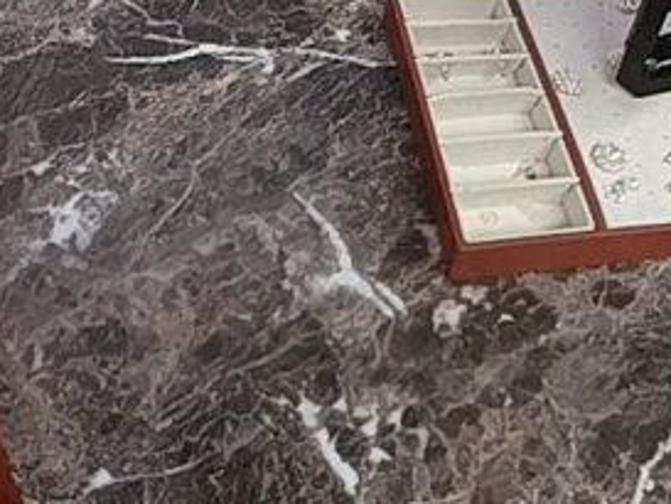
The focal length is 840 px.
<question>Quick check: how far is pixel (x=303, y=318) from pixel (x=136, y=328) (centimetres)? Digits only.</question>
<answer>6.4</answer>
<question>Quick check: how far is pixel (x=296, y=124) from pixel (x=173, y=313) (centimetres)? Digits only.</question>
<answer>10.6</answer>
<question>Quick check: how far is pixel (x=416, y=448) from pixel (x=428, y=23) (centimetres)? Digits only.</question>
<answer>19.8</answer>
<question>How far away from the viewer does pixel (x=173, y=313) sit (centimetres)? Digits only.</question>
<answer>32.0</answer>
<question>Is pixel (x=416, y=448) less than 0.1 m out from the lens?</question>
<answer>No</answer>
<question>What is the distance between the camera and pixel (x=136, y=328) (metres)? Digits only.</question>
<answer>0.316</answer>
